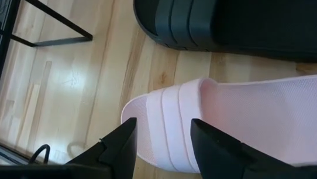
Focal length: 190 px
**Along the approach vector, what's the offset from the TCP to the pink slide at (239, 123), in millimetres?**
91 millimetres

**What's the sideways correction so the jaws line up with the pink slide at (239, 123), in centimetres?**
Right by 9 centimetres

